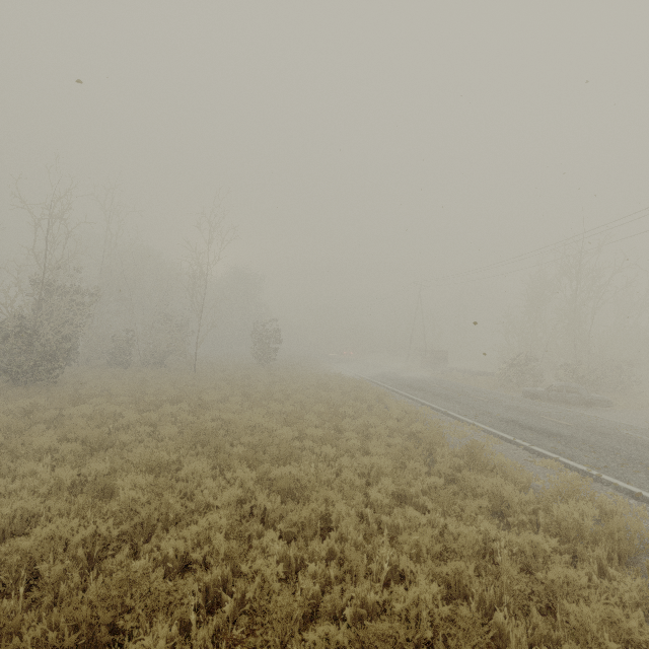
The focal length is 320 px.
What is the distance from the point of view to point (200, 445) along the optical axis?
905cm

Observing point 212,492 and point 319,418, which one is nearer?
point 212,492

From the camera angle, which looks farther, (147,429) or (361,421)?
(361,421)

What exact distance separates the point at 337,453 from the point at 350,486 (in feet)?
6.53

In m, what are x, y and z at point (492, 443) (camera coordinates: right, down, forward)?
(5.61, 3.98, 10.85)

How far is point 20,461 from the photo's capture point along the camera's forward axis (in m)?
7.38

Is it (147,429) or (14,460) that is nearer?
(14,460)

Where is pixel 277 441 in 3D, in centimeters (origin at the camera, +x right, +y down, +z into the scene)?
(-143, 355, 984)

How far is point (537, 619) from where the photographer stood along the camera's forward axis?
12.5 feet

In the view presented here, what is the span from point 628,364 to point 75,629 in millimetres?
31433

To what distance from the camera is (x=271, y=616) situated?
3398 millimetres

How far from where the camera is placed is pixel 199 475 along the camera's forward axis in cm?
696

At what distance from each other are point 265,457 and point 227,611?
468cm

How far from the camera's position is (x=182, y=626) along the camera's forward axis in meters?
3.61

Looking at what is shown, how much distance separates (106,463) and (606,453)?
1328cm

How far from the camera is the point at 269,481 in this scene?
23.6ft

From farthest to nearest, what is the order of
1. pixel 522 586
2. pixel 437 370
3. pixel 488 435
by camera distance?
pixel 437 370 > pixel 488 435 > pixel 522 586

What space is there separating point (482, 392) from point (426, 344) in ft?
89.6

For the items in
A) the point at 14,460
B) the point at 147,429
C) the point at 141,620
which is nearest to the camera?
the point at 141,620

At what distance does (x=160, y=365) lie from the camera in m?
26.9

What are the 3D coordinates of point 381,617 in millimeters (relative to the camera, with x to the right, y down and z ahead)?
(569, 2904, 3221)

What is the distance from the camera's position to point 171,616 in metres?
3.71

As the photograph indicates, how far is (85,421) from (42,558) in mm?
6683
